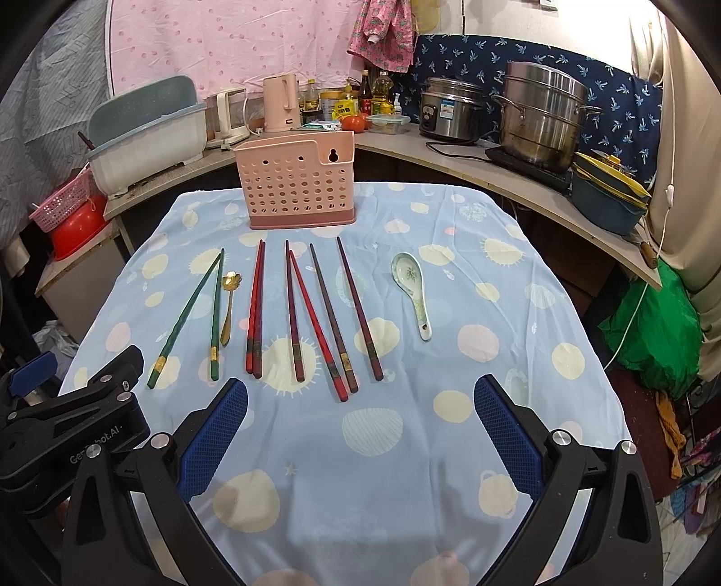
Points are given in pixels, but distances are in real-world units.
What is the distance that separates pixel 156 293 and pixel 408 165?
811mm

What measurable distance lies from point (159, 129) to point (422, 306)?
82.4 centimetres

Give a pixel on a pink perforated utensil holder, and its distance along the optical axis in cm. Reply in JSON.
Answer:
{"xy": [300, 183], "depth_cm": 39.1}

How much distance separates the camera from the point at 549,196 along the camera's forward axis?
0.570 m

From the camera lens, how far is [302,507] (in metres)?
0.160

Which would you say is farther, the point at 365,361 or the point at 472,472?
the point at 365,361

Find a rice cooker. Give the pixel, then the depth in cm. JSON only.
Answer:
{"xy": [451, 113], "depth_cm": 80.4}

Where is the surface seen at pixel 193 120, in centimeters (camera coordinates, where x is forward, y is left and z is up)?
(57.2, 49.2, 53.2)

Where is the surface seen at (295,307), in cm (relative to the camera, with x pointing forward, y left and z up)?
(31.1, 7.6, -0.4)

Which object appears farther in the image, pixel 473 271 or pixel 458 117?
pixel 458 117

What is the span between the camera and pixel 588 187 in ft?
1.493

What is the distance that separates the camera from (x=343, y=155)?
1.358 feet

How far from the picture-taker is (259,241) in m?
0.413

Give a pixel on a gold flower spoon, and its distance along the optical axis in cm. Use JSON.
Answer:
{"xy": [229, 307], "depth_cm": 31.2}

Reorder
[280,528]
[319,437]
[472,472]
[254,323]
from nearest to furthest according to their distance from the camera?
[280,528]
[472,472]
[319,437]
[254,323]

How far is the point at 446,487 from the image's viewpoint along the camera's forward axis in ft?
0.552

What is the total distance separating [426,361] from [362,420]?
84 mm

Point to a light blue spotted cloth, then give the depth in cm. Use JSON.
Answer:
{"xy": [361, 451], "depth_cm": 19.4}

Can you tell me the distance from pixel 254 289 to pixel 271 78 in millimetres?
961

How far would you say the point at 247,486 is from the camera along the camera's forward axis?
16.8 centimetres

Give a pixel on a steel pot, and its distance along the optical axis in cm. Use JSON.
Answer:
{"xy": [545, 122], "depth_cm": 52.5}

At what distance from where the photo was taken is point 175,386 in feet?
0.749

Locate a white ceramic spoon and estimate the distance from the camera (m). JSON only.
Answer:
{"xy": [412, 289], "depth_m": 0.331}
